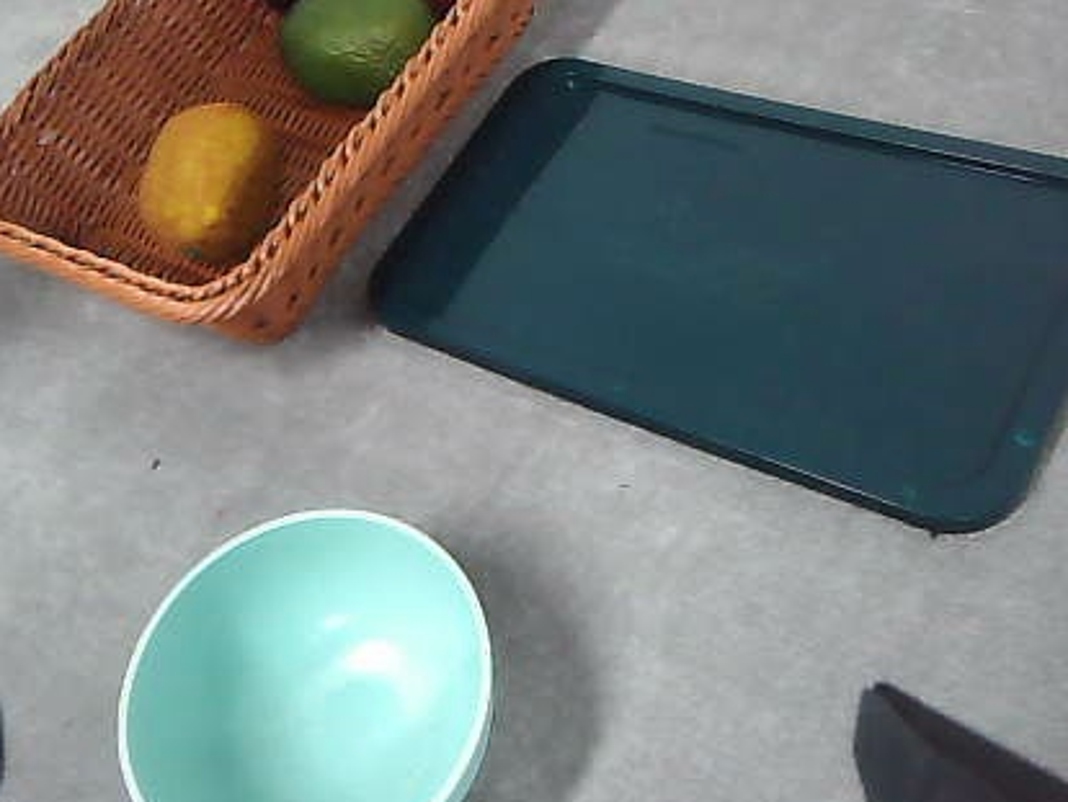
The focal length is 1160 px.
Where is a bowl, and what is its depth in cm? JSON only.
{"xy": [305, 697], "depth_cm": 41.1}
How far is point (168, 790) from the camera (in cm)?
35.7
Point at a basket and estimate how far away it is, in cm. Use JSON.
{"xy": [76, 117], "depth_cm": 56.2}
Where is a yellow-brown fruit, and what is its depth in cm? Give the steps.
Location: (212, 179)
Edges: (185, 256), (240, 106)
Size in pixels = sqrt((240 - 185)^2 + (256 - 106)^2) = 160 px
True size ≈ 7.2 cm
Depth = focal length * true size / size in pixels = 1160 * 7.2 / 160 = 52.2 cm
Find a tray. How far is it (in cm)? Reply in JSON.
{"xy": [759, 282], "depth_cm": 45.0}
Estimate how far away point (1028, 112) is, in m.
0.461
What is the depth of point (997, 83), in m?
0.473
